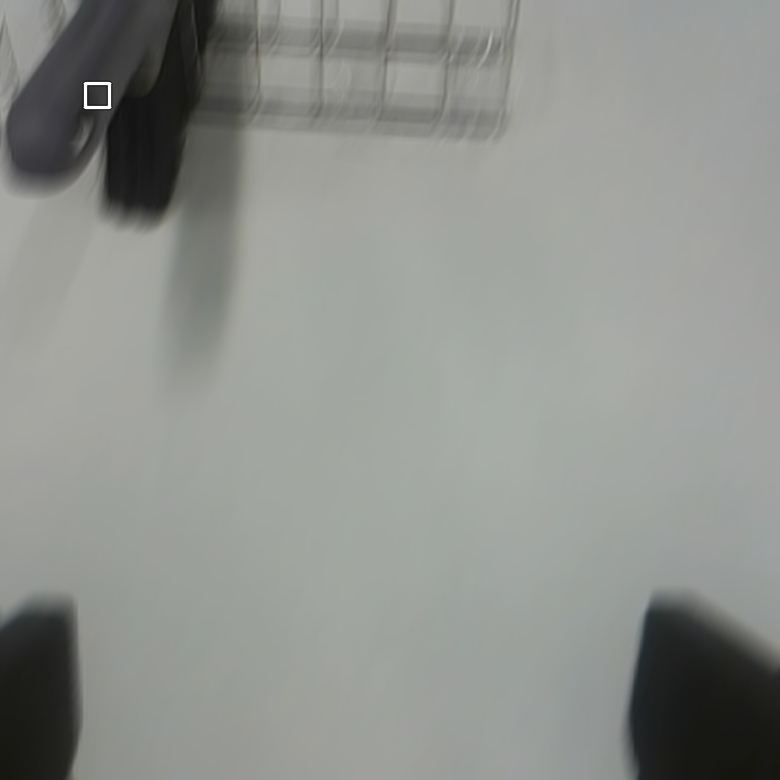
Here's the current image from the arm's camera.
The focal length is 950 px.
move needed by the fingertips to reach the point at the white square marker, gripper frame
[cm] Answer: left: 9.1, then up: 5.9, then forward: 28.4
